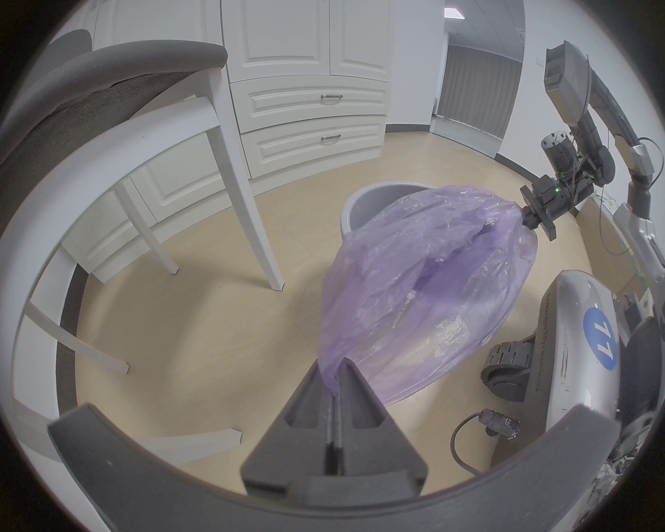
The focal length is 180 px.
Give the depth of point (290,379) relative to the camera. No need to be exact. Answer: 30 cm, roughly.
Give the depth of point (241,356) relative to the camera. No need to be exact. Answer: 32 cm, roughly.
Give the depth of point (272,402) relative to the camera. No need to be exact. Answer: 27 cm, roughly.
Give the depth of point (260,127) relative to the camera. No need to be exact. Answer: 52 cm, roughly.
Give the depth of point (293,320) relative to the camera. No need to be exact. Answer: 37 cm, roughly.
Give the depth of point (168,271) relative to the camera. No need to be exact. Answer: 44 cm, roughly.
